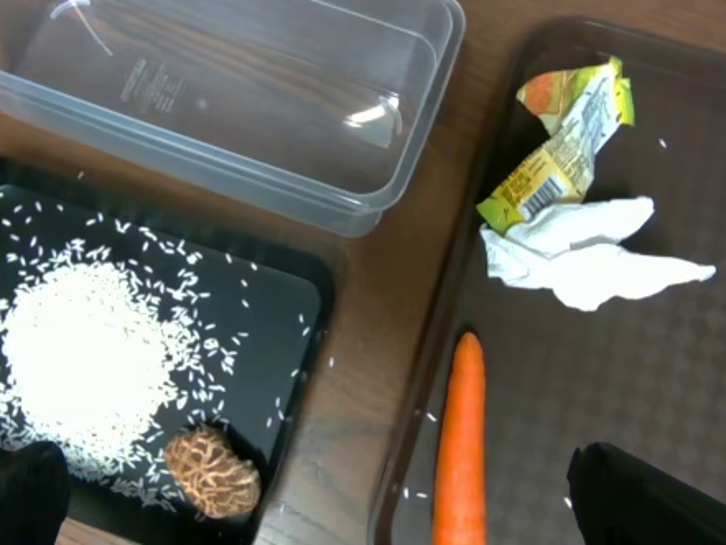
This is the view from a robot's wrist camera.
To get to the spot where the black tray at <208, 544> is, the orange carrot at <460, 522> should go, by the camera's axes, 14.7 cm left, 2.1 cm down and 1.9 cm forward.
Since the black tray at <208, 544> won't move, the white tissue must go to the left in the image to meet it.
Along the image's vertical axis, the white tissue is displaced from the black tray at <208, 544> in this direction: up.
